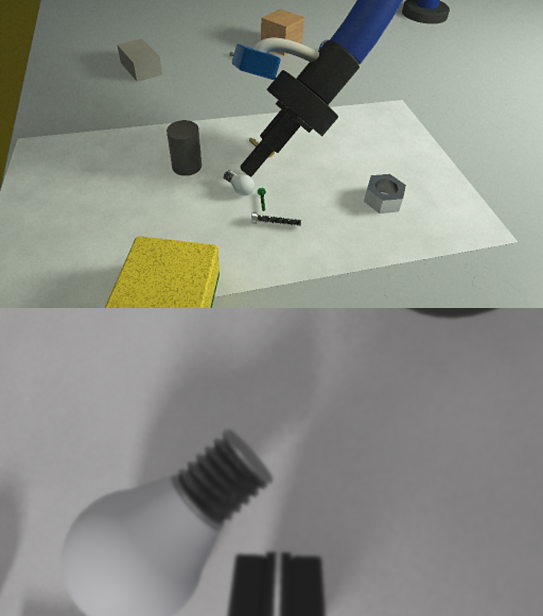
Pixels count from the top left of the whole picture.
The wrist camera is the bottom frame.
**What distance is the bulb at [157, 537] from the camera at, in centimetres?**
10.7 centimetres

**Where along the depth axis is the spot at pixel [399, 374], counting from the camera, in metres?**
0.120 metres

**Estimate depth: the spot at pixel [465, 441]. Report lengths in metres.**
0.112 metres

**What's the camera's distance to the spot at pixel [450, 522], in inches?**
4.3 inches

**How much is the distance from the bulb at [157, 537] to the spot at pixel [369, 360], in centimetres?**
4.8 centimetres

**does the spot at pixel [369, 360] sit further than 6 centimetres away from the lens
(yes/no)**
yes

